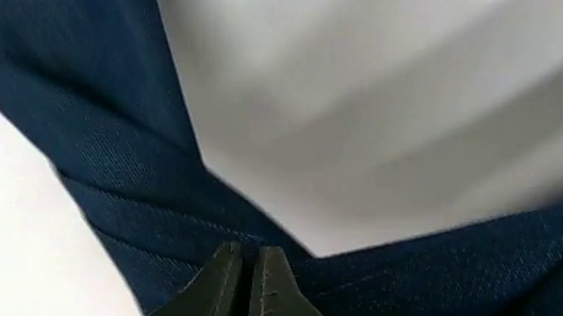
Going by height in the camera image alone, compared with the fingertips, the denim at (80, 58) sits higher.
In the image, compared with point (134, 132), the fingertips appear lower.
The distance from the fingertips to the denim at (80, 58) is 0.117 m.
